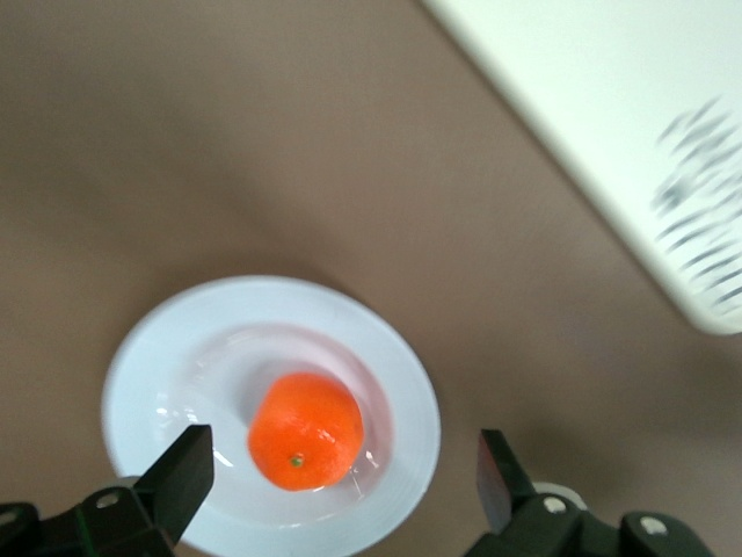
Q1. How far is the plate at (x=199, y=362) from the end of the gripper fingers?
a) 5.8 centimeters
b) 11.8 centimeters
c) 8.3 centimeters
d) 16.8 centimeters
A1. d

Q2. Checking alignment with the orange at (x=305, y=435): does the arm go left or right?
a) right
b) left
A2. b

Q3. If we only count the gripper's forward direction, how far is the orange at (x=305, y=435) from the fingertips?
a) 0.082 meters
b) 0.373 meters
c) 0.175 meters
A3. a

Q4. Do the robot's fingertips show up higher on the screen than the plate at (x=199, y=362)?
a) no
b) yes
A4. a

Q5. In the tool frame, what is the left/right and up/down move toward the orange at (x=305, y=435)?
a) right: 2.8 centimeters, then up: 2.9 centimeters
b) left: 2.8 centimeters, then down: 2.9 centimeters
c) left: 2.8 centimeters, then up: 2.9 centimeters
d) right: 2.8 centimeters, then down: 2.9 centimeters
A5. b

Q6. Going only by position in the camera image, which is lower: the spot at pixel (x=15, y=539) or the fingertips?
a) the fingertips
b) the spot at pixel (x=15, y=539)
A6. b

